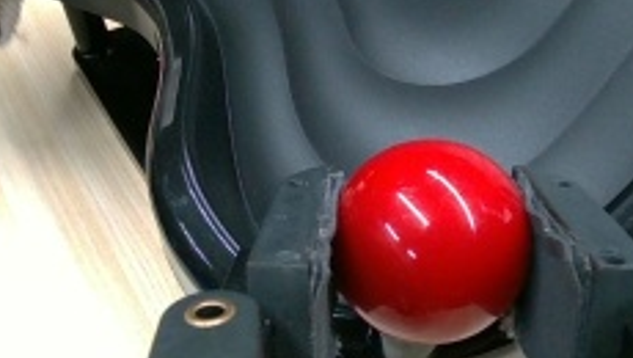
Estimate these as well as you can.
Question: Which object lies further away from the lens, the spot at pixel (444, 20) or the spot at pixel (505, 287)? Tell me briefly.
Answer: It would be the spot at pixel (444, 20).

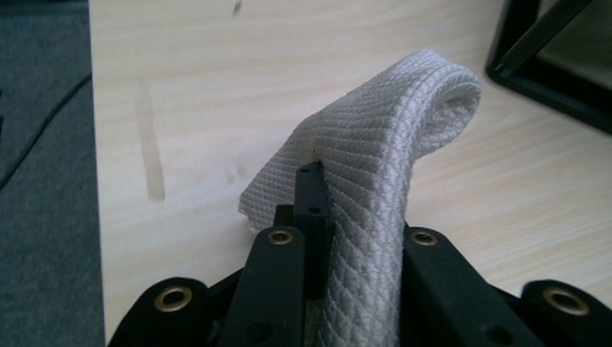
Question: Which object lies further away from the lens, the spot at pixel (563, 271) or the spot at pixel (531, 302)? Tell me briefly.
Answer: It would be the spot at pixel (563, 271).

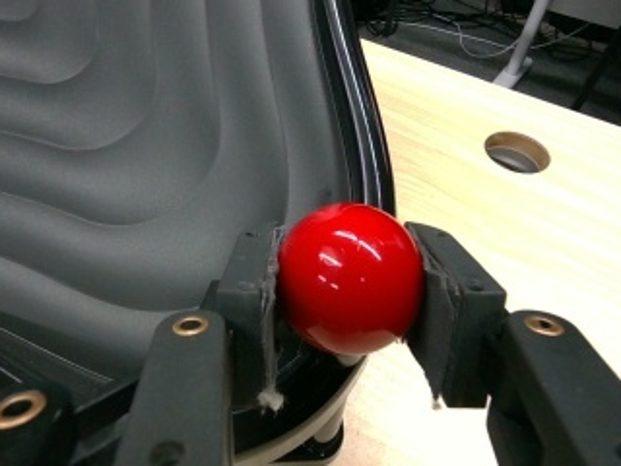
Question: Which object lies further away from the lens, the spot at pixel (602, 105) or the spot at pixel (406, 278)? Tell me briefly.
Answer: It would be the spot at pixel (602, 105).

